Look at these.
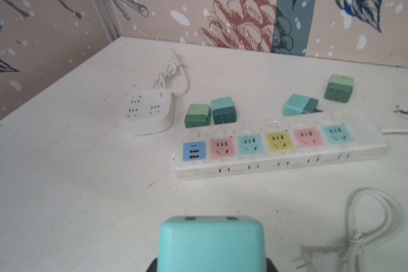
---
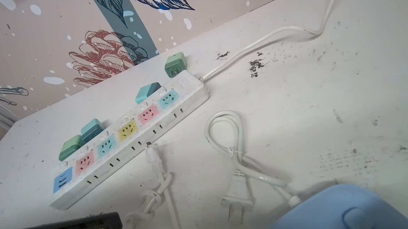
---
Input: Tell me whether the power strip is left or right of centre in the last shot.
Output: Left
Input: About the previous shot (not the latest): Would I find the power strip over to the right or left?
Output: Right
